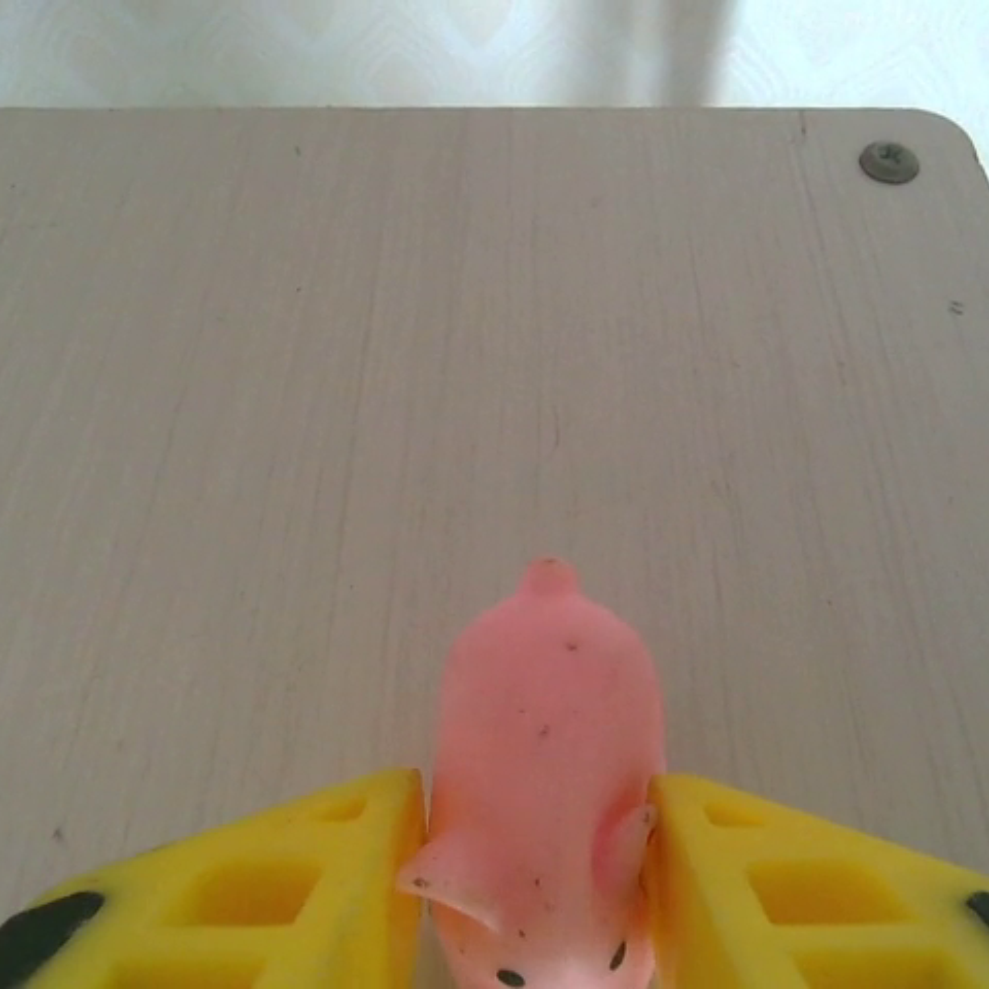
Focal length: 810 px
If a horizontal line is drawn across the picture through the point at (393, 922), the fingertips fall above it.
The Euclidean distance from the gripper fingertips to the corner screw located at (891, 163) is 15cm.
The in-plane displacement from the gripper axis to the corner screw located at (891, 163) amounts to 7cm right and 7cm up.
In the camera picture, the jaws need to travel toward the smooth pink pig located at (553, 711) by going up.
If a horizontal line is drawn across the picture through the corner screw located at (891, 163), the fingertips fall below it.
